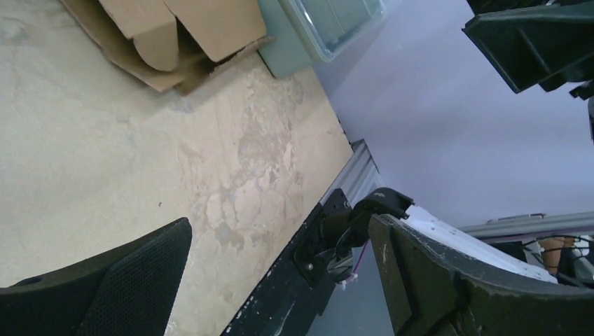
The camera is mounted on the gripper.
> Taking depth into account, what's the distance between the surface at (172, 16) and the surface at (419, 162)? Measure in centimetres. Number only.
59.7
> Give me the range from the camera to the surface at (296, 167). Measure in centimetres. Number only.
52.7
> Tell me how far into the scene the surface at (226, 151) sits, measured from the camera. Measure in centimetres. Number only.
41.5
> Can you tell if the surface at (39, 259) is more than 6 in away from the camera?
yes
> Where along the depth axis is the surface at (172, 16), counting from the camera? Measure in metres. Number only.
0.306
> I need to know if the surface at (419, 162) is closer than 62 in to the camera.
yes
